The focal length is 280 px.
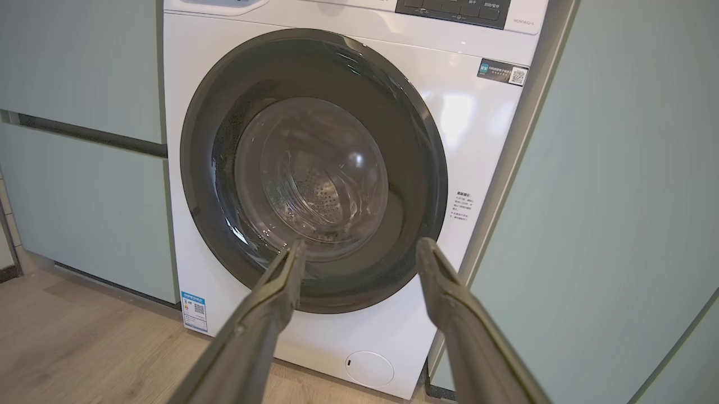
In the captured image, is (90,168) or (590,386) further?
(90,168)

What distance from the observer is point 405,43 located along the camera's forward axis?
411 mm

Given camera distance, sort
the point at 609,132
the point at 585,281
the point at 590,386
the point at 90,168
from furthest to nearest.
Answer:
the point at 90,168 > the point at 590,386 > the point at 585,281 > the point at 609,132

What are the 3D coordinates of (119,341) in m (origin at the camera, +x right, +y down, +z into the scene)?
(-0.588, 0.351, 0.664)

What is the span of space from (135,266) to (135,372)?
0.25 m

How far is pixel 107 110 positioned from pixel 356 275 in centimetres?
60.1

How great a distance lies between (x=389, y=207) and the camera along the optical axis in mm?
479

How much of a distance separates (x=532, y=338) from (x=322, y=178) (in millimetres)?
522

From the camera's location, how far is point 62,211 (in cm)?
67.6

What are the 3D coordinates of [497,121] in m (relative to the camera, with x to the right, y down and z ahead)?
(0.216, -0.122, 0.423)

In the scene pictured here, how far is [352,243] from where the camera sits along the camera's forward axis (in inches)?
20.61

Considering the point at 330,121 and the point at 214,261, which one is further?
the point at 214,261

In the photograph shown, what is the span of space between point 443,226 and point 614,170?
0.926 ft

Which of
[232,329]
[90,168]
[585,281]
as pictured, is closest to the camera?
[232,329]

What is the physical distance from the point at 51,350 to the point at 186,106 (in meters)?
0.67

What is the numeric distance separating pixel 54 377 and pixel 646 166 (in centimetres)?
120.1

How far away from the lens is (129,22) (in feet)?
1.56

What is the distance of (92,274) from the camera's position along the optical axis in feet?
2.41

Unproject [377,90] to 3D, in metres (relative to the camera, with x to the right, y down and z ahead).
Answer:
(0.031, -0.168, 0.421)

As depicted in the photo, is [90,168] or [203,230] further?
[90,168]

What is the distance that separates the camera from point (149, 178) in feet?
1.90

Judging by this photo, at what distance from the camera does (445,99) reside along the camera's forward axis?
0.42m

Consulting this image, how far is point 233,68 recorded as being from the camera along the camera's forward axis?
0.44 m
